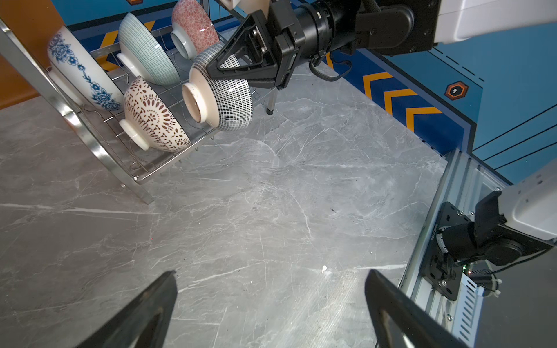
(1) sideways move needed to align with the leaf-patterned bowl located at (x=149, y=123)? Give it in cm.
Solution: 16.0 cm to the left
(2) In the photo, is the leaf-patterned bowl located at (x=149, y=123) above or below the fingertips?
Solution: above
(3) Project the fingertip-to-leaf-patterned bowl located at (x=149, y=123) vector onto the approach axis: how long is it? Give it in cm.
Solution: approx. 19.2 cm
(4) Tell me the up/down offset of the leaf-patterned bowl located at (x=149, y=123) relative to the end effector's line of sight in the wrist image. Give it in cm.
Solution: 2.4 cm up
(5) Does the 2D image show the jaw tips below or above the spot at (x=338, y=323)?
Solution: above
